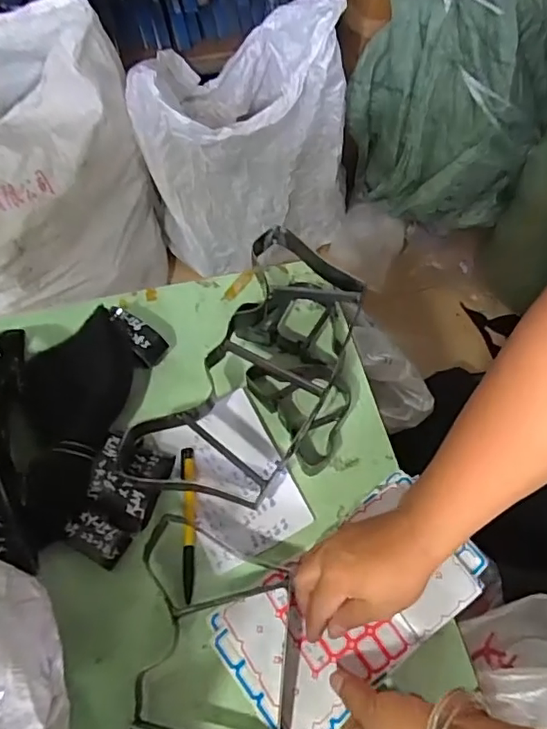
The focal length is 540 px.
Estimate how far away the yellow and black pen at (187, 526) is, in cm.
51.4
